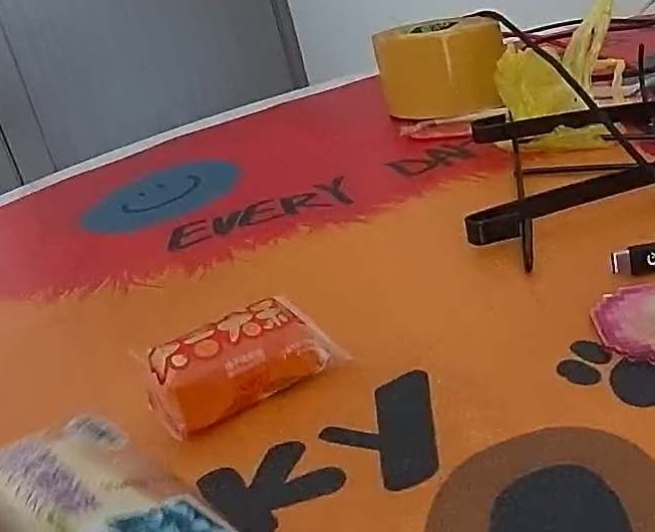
> How far is the spot at pixel <483, 253> beyond the spot at pixel <381, 488> as seen from the camera? In centimeters, please. Return JSON.
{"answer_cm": 9.7}
> How far is the spot at pixel <341, 56> beyond the spot at pixel <409, 182> as seen from the camera? In centimeters, please. Return JSON.
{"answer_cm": 133.7}
> How far is the spot at pixel <232, 194> beyond the spot at pixel <214, 309> as seen from the camera? In centimeters, please. Return JSON.
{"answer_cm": 10.6}
> Quick one: depth of the spot at pixel <305, 244>? In centimeters, please. Return JSON.
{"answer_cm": 32.3}
> How much distance lies between the spot at pixel <341, 56> and the spot at pixel <305, 244>, point to point? In centimeters, please. Return JSON.
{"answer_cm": 145.6}
